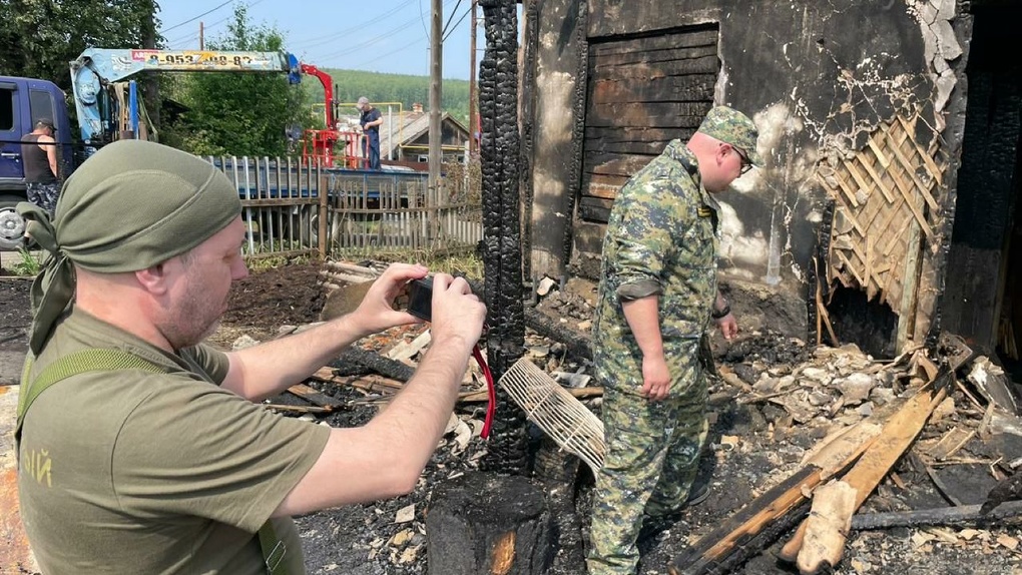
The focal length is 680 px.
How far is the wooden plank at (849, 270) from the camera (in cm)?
525.0
